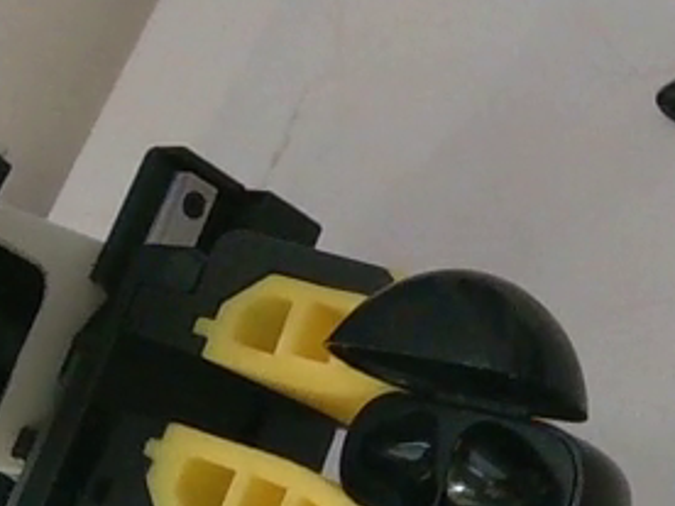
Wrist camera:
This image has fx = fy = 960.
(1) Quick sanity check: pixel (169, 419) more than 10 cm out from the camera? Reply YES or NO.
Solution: YES
